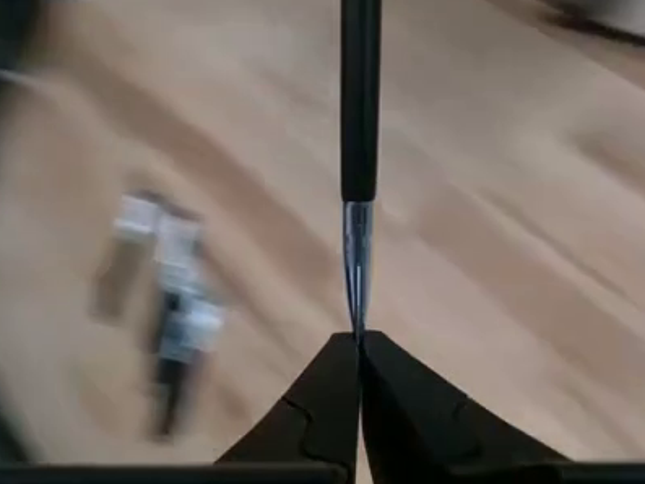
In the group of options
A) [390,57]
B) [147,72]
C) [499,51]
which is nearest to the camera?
[499,51]

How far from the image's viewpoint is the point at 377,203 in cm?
35.0

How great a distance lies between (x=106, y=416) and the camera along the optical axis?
490 millimetres

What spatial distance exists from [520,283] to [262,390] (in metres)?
0.205

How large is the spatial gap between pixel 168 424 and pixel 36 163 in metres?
0.320

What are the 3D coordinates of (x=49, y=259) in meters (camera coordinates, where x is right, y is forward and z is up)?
(-0.287, 0.545, -0.018)

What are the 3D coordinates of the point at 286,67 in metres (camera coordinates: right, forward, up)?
(-0.027, 0.393, 0.129)

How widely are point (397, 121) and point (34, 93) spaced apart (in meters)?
0.430

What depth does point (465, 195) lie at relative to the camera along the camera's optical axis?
1.051 ft

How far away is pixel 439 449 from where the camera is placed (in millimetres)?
60

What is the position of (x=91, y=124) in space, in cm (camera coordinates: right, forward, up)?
(-22.5, 51.3, 11.5)

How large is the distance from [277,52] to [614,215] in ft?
0.842

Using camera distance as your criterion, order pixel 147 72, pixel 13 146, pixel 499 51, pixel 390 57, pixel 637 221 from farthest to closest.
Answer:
pixel 13 146
pixel 147 72
pixel 390 57
pixel 499 51
pixel 637 221

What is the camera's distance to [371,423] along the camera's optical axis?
87mm

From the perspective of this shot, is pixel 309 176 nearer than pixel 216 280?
Yes

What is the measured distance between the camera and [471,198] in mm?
319

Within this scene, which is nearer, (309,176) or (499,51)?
(499,51)

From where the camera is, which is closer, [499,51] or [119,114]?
[499,51]

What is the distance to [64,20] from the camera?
1.780ft

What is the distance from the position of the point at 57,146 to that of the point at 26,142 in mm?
60

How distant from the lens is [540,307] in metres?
0.296

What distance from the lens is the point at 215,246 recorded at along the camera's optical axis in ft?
1.392

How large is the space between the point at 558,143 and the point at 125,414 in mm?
420
